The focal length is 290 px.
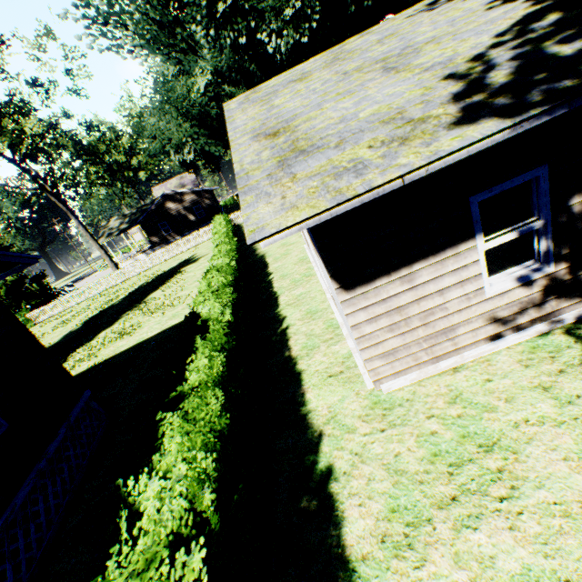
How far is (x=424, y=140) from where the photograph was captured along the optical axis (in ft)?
8.62

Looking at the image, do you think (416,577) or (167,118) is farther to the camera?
(167,118)

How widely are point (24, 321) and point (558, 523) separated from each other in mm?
39686

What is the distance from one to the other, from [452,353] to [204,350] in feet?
14.2

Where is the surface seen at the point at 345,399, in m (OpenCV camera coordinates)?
(0.98, 1.98, 5.29)

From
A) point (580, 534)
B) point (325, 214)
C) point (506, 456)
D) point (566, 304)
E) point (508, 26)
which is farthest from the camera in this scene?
point (566, 304)

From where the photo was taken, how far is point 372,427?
4590mm

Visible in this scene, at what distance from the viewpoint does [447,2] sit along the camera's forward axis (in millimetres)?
6113

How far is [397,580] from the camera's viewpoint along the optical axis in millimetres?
3000

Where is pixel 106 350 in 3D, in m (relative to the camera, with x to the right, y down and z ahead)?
(-8.51, 2.75, 13.45)

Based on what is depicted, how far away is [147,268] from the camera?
3086cm

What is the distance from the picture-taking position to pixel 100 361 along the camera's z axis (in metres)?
12.5

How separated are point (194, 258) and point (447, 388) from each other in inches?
936

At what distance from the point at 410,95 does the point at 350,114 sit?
72 centimetres

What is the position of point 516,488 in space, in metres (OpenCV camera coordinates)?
(2.51, 2.20, 3.23)

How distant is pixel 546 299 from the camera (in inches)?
180

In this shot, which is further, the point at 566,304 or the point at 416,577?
the point at 566,304

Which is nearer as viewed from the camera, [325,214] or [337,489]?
[325,214]

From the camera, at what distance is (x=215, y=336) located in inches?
231

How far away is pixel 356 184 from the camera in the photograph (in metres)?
2.55

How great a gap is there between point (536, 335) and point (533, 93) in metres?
3.75

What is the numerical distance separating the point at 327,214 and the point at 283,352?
17.5 feet

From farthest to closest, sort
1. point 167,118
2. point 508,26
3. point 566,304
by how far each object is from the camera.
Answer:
point 167,118, point 566,304, point 508,26
